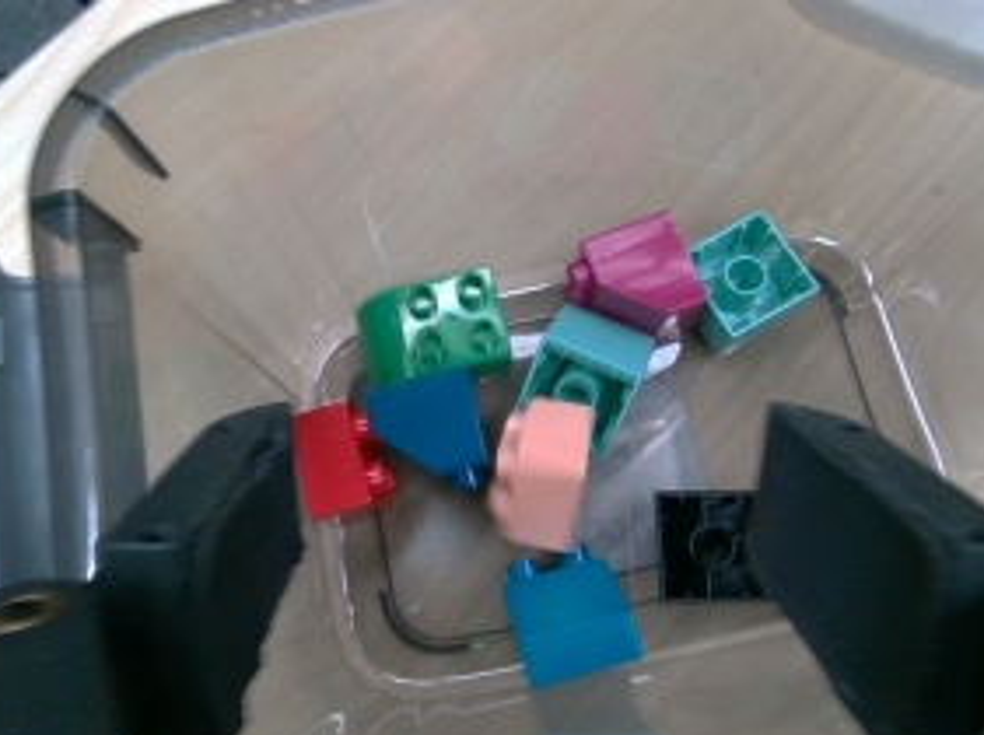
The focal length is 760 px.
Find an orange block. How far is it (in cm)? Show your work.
Location: (534, 498)
Endpoints: (528, 542), (550, 400)
Size in pixels = √((550 - 528)² + (542 - 400)²) = 144 px
Real size ≈ 4.3 cm
Distance from the camera = focal length × real size / size in pixels = 760 × 4.3 / 144 = 22.7 cm
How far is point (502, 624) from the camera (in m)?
0.240
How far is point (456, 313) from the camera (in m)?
0.238
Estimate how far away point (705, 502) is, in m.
0.218
